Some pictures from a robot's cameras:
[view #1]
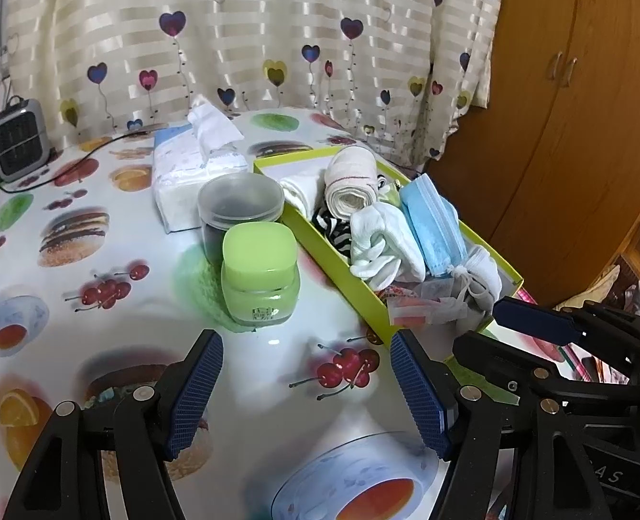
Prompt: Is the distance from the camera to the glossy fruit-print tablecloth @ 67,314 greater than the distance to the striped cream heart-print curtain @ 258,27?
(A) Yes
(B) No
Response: B

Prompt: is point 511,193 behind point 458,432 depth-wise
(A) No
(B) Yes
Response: B

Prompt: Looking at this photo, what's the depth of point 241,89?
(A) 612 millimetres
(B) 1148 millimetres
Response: A

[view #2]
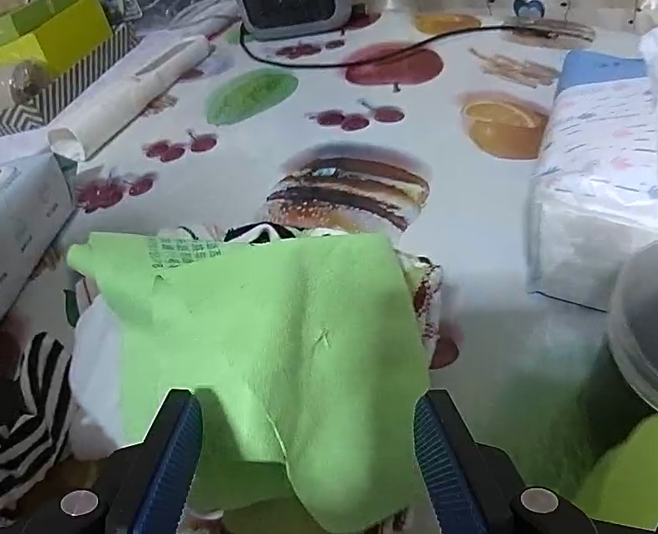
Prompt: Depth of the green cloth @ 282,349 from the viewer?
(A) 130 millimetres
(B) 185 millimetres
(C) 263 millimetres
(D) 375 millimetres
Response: A

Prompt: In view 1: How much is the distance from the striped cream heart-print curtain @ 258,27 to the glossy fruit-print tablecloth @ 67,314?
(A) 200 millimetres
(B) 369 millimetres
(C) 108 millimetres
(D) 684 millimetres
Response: D

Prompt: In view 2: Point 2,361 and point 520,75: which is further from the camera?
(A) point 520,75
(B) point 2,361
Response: A

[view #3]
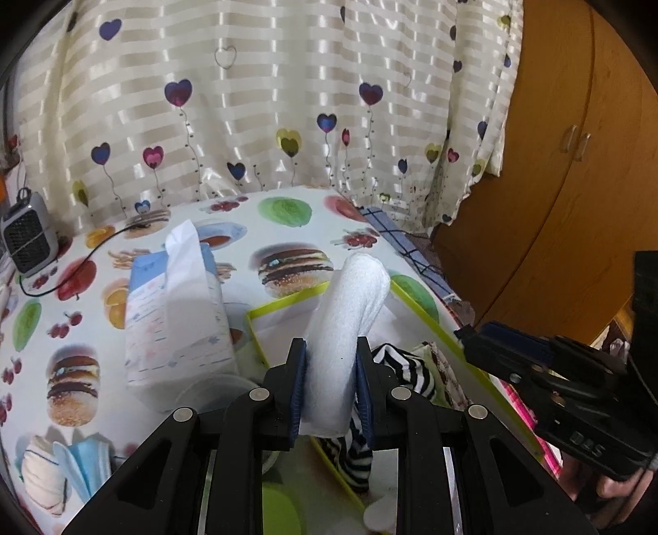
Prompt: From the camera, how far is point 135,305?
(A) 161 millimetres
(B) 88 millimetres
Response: A

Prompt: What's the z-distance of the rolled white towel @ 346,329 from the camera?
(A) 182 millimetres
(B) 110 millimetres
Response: B

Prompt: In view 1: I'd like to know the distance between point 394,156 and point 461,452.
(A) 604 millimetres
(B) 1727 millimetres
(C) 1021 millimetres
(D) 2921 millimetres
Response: C

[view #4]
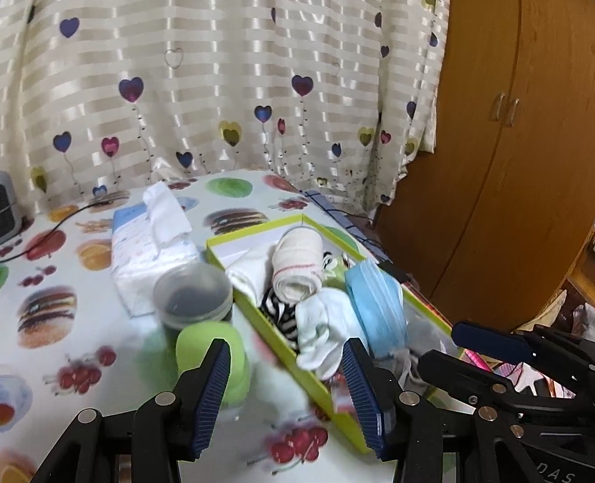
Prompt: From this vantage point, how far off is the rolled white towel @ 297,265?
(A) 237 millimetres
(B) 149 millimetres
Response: A

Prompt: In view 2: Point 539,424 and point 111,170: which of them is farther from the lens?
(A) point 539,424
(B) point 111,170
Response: B

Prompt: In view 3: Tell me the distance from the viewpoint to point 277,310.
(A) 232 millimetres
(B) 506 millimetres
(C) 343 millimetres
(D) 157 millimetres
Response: A

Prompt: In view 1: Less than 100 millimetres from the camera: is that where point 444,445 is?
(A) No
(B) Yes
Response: B

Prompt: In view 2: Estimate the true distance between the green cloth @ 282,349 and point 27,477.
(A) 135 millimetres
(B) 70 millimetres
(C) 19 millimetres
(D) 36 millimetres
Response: A

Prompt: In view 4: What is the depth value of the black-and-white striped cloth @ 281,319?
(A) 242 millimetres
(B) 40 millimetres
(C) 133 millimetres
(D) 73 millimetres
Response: A

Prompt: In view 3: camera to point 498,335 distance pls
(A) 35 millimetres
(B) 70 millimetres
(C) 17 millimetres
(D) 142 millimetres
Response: D

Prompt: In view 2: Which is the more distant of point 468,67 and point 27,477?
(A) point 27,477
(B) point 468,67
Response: B

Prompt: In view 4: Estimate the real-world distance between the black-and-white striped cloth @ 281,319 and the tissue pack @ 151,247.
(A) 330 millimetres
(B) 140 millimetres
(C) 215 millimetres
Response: B

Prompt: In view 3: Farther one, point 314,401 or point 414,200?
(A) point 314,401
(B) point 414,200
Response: B

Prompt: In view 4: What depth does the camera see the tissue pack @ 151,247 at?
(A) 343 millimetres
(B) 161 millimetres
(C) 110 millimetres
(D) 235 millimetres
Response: D

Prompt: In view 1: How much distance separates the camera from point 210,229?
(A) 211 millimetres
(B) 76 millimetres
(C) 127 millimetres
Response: A

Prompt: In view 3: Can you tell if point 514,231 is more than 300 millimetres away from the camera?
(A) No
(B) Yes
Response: B

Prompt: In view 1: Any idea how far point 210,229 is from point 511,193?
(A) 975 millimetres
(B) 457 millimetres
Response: A

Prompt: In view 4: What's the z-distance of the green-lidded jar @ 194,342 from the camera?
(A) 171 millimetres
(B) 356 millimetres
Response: A

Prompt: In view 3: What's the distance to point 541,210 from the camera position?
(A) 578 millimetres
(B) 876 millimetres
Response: A

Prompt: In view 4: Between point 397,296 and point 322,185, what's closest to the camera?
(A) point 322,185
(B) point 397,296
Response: B

